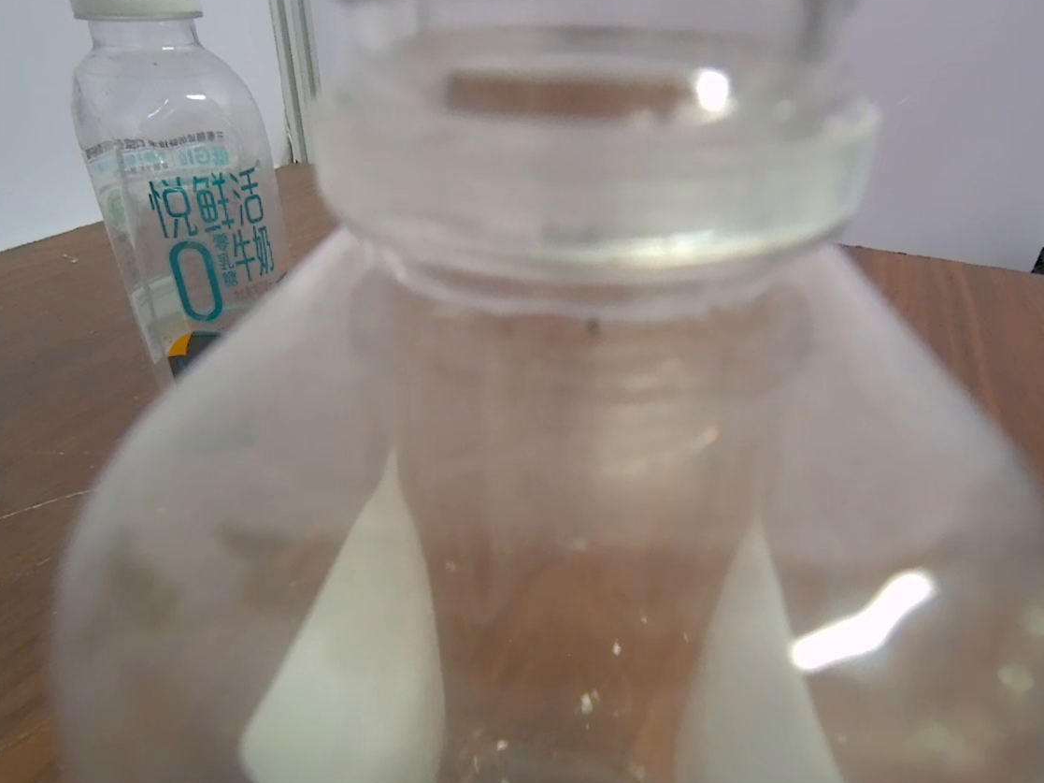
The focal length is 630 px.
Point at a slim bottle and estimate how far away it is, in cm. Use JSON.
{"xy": [173, 138], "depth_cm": 22.1}
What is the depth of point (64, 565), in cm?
21.5
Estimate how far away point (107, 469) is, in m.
0.255
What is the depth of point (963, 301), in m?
0.405
